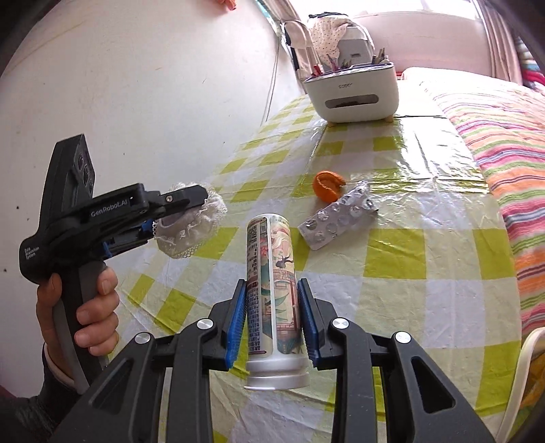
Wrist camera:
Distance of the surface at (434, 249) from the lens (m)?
Approx. 0.145 m.
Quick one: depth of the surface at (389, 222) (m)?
Approx. 0.188 m.
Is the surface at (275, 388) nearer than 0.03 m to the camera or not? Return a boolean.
False
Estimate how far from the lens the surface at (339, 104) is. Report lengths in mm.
Approx. 357 mm.
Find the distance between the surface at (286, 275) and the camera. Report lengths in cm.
Approx. 11.2 cm.
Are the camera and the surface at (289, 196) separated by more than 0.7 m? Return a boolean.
False
